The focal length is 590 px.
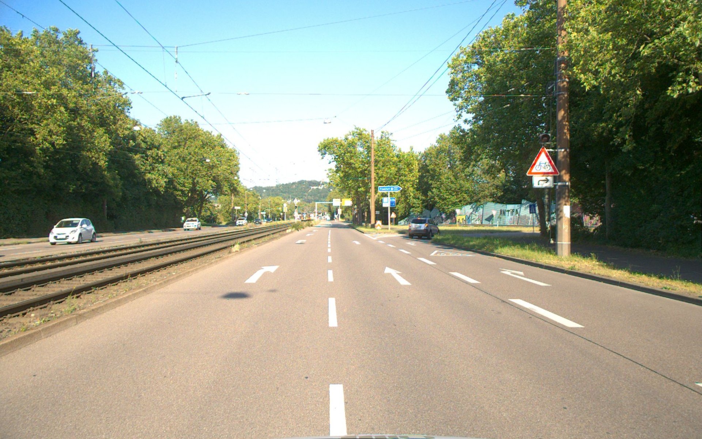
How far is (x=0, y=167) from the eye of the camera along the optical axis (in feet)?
156

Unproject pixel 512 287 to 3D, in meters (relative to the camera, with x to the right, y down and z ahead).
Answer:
(3.54, 1.55, 13.42)

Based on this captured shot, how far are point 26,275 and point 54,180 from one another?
4328cm

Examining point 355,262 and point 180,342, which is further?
point 355,262

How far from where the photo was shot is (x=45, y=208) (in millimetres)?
52789

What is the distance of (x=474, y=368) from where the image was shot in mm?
6125

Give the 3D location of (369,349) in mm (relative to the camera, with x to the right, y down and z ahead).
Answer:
(149, 1514, 7024)

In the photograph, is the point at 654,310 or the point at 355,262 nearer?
the point at 654,310

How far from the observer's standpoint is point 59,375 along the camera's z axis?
5.69 meters

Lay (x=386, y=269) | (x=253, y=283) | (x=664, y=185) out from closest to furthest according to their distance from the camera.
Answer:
(x=253, y=283), (x=386, y=269), (x=664, y=185)

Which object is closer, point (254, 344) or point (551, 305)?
point (254, 344)

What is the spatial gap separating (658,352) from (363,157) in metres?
68.4

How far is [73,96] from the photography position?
47.0 meters

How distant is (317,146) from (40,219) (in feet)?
122

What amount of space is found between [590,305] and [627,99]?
45.5 ft

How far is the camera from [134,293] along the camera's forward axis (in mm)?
10751

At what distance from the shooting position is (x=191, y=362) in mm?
6362

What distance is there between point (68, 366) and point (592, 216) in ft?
134

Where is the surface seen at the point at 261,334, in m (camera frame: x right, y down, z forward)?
(-1.25, 1.49, 7.78)

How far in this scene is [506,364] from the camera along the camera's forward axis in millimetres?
6387

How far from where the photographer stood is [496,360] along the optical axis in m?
6.46

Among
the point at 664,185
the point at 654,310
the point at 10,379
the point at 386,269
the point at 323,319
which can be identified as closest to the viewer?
the point at 10,379

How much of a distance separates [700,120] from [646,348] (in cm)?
1987
